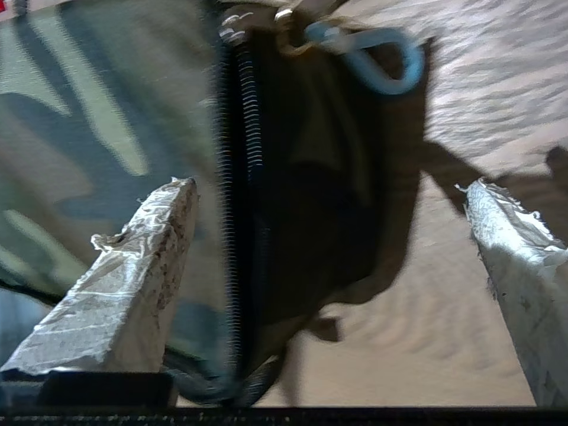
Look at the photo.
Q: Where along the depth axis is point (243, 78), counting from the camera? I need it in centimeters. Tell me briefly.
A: Looks like 15.2 cm.
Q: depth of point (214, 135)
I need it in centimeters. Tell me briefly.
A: The camera is 15.9 cm from point (214, 135).
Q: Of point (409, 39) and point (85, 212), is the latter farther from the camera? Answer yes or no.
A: no
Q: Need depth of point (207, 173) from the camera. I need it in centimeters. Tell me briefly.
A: About 16.5 cm.
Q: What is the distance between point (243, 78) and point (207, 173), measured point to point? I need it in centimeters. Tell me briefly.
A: Around 4.2 cm.
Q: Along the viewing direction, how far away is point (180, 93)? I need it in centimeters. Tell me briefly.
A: I'd say 16.1 cm.
